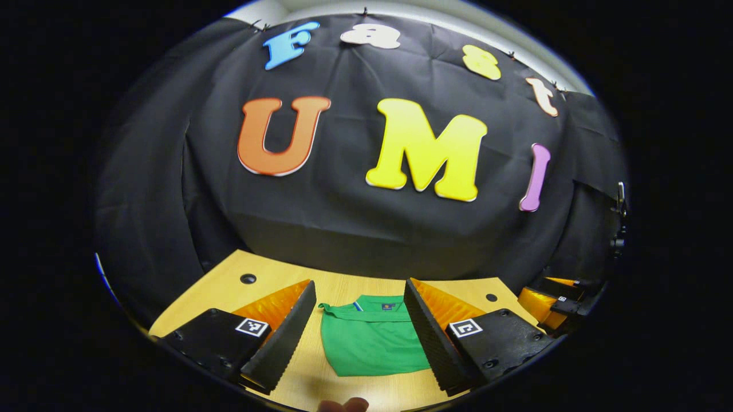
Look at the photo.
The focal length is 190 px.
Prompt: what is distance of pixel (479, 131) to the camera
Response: 17.9 inches

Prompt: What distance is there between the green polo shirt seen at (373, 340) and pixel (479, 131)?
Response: 28.4 inches

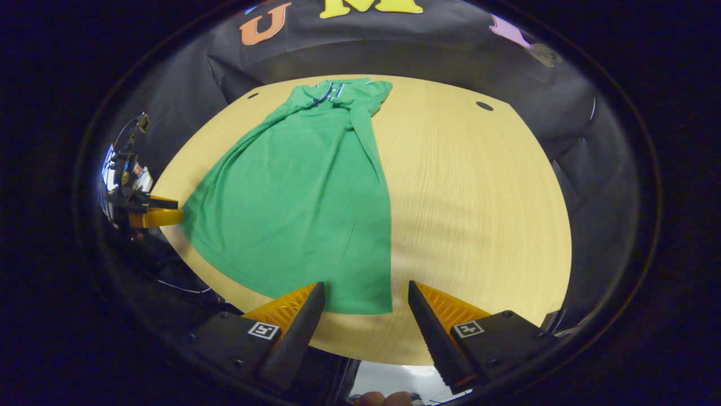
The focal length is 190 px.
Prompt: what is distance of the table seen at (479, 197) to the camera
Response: 8.1 inches

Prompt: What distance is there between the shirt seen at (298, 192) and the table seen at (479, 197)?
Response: 9.4 inches

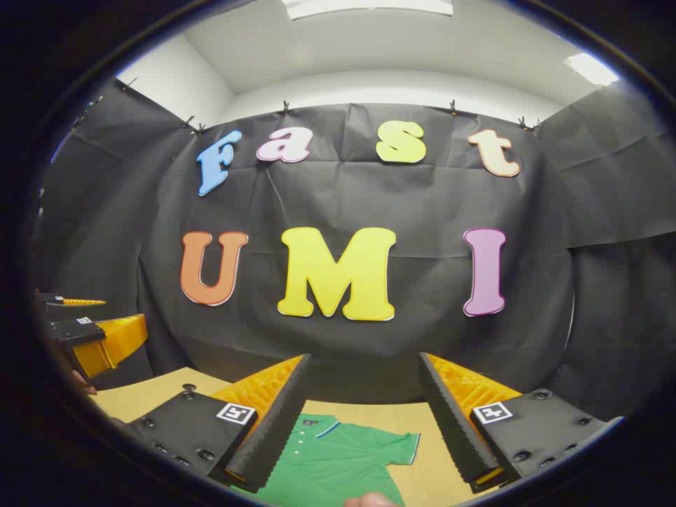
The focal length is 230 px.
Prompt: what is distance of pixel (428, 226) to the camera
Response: 26.2 inches

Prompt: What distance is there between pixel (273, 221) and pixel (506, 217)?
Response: 31.3 inches

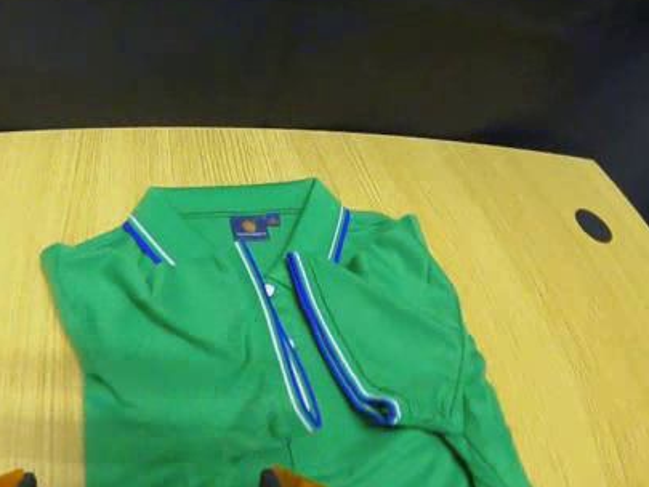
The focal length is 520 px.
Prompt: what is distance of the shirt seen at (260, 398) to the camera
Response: 10.9 inches

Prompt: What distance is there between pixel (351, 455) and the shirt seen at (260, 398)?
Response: 2.6 inches

